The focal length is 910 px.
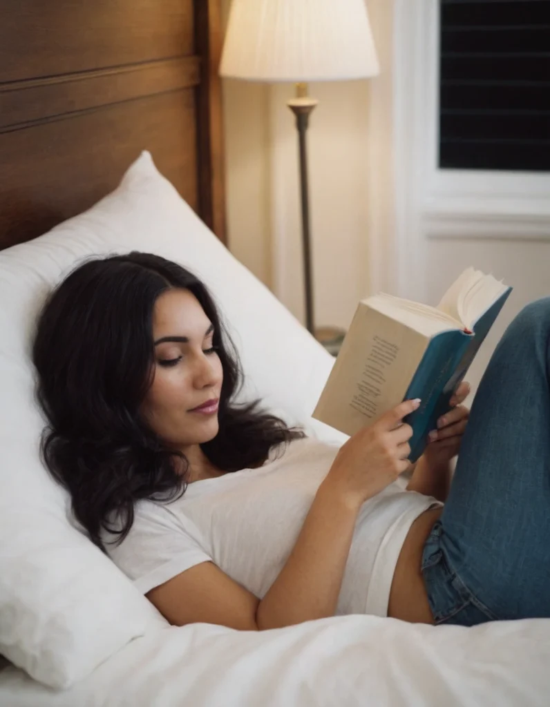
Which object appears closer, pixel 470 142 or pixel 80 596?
pixel 80 596

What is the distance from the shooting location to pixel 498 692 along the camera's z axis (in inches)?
33.3

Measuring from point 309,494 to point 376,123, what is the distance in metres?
1.39

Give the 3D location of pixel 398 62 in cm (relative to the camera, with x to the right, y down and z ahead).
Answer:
(31, -73, 228)

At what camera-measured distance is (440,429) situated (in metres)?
1.28

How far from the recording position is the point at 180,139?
6.91 ft

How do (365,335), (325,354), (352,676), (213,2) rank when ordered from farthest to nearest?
(213,2) → (325,354) → (365,335) → (352,676)

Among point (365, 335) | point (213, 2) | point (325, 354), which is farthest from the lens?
point (213, 2)

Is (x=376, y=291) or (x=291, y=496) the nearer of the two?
(x=291, y=496)

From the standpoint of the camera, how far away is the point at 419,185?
2.38 meters

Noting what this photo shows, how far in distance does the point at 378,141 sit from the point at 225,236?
0.46 m

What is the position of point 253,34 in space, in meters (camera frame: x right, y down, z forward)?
(-0.05, -0.71, 2.03)

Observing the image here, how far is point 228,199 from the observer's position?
2545mm

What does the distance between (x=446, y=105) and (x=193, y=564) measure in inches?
68.8

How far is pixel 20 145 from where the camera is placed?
1475 millimetres

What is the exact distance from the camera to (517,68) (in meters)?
2.39

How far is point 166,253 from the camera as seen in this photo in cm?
151

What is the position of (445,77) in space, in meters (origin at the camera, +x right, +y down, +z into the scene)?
(0.46, -0.74, 2.45)

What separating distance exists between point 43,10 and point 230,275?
54 cm

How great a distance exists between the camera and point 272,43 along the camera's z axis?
201 centimetres

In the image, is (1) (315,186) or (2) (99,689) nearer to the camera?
(2) (99,689)

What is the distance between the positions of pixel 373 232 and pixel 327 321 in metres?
0.31

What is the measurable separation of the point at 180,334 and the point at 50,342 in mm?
172
